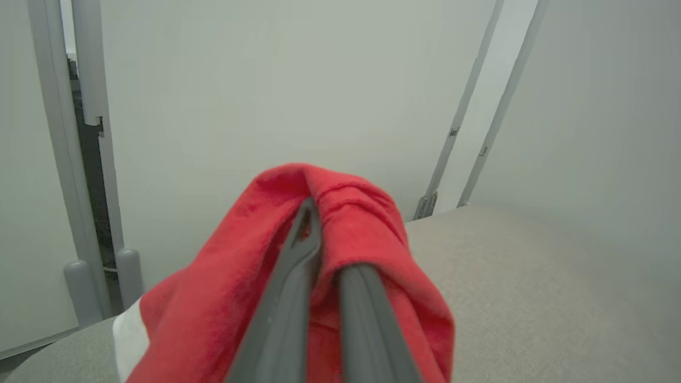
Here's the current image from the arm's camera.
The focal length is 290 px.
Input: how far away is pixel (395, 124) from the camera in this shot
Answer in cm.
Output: 84.1
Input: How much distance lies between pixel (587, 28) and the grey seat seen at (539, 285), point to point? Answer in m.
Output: 0.695
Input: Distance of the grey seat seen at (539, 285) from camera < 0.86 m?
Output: Yes.
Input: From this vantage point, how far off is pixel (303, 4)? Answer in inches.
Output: 20.4
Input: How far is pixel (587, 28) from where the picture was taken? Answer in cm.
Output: 71.8
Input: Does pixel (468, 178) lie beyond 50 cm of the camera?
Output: Yes.
